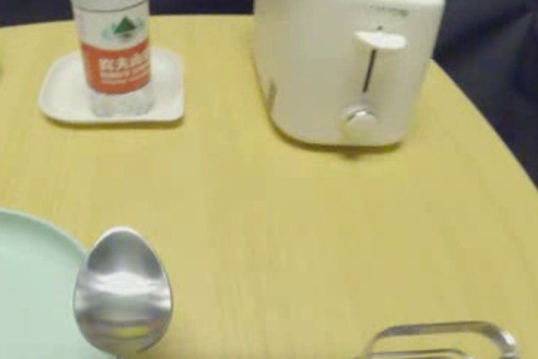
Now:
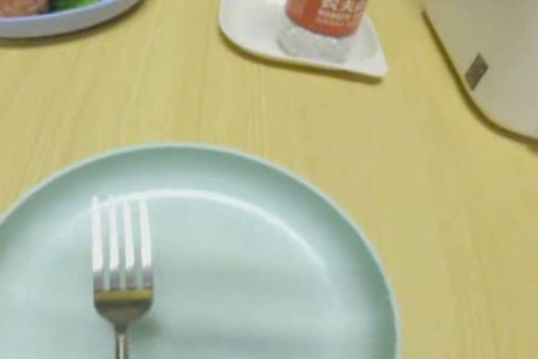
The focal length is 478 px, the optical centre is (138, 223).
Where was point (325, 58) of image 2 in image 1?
[131, 112]
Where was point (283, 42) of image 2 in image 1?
[93, 105]
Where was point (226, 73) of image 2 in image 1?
[40, 141]
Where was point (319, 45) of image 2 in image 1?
[124, 101]
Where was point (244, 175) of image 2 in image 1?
[16, 228]
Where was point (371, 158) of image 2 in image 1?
[152, 196]
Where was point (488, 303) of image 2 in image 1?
[263, 312]
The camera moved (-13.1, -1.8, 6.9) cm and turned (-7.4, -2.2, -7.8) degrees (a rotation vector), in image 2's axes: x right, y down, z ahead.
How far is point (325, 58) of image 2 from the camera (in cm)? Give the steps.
Same point in image 1: (131, 112)
Lens distortion: too large to triangulate
Depth ~ 35.4 cm
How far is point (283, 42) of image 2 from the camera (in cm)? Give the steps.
Same point in image 1: (93, 105)
Lens distortion: too large to triangulate
Depth ~ 36.7 cm
